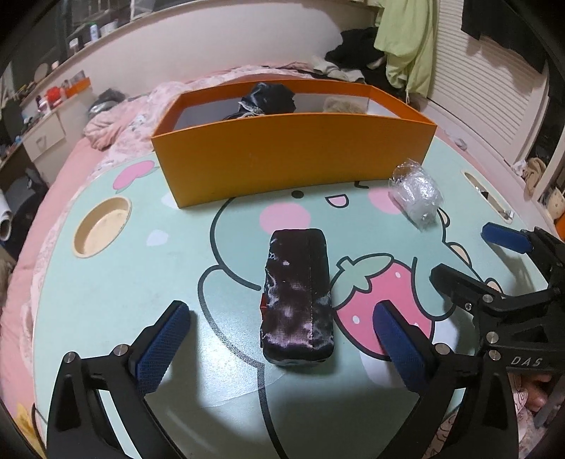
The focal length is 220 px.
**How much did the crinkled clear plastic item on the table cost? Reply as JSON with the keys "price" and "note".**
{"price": null, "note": "The photo does not show what it cost, so I can't tell."}

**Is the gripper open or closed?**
The gripper is open, with its two jaws spread apart.

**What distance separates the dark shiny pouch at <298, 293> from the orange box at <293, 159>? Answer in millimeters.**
104 millimetres.

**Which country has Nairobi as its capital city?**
Nairobi is the capital city of Kenya.

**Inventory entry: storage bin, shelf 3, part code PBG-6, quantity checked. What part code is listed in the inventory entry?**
The part code listed is PBG-6.

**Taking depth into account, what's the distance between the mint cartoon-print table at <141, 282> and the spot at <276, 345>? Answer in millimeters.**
105 millimetres.

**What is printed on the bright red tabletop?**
The tabletop is not red but pale mint green, and it is printed with cartoon drawings that include a pink strawberry.

